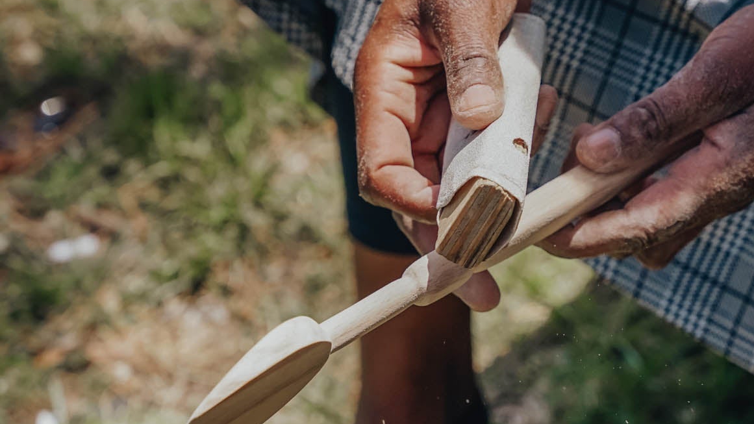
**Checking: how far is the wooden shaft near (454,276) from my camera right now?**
666 millimeters

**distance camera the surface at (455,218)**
643 millimeters

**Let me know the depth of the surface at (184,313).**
1097 millimeters

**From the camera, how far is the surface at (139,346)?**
1073 millimeters

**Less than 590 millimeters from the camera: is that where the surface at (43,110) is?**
No

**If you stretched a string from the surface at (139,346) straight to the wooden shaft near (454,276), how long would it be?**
460 millimeters

